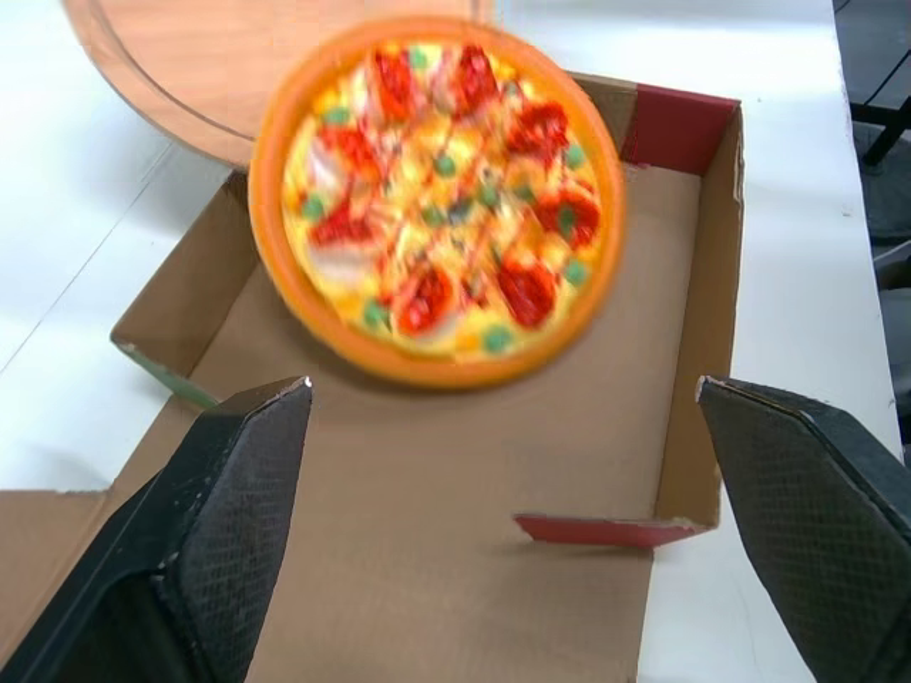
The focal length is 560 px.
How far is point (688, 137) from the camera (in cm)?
29.8
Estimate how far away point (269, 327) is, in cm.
27.5
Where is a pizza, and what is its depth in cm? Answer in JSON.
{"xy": [437, 201], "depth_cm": 25.1}
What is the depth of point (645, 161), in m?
0.318
